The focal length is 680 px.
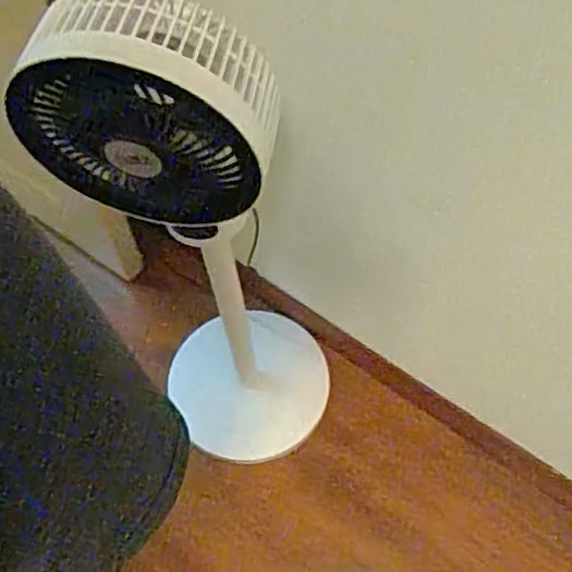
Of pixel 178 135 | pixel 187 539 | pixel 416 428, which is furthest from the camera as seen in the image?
pixel 416 428

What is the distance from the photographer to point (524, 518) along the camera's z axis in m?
1.164

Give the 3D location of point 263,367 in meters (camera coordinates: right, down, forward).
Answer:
(-0.044, 0.157, 1.306)

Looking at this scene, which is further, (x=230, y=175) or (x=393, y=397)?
(x=393, y=397)

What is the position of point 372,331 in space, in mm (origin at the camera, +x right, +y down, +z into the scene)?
(161, 86, 1267)

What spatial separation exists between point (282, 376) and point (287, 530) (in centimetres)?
27.6

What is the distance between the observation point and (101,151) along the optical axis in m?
0.600

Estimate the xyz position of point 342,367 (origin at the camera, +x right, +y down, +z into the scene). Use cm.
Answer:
(11.1, 16.0, 133.0)

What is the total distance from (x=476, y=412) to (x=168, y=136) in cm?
87.8

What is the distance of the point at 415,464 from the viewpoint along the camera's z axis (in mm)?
1251

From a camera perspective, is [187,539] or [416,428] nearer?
[187,539]

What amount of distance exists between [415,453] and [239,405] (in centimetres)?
34.0

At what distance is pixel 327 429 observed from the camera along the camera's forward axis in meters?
1.309

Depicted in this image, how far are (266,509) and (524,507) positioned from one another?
450 mm

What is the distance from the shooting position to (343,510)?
1213 millimetres

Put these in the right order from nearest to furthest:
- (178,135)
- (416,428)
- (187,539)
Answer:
(178,135), (187,539), (416,428)

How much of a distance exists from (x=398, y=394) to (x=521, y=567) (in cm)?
35.6

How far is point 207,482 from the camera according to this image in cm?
121.7

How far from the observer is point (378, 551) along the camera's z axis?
1.161m

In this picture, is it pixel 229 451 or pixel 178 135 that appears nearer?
pixel 178 135

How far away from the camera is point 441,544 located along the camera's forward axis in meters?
1.166

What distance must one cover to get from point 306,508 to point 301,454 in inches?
3.90

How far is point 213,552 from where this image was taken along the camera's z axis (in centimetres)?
113.9
